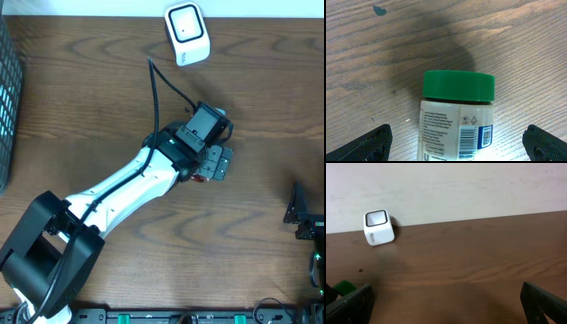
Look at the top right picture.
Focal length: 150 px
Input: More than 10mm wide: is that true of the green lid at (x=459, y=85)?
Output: yep
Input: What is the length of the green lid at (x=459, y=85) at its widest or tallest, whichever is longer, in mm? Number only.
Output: 59
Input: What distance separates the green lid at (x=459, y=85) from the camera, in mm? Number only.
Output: 107
